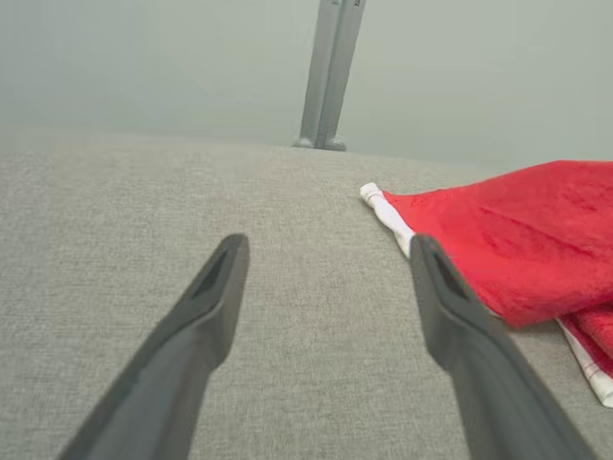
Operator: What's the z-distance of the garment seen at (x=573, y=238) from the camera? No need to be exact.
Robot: 23cm
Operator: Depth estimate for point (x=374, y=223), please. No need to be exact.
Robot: 30cm
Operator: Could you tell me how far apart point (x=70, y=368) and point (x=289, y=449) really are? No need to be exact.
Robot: 10cm
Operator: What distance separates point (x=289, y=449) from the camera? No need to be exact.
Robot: 17cm
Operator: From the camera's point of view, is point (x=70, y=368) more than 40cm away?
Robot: no
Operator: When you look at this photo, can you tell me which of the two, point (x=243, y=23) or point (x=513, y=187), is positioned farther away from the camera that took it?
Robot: point (x=243, y=23)
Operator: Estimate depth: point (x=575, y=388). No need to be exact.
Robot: 21cm
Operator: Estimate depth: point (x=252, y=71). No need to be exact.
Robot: 65cm
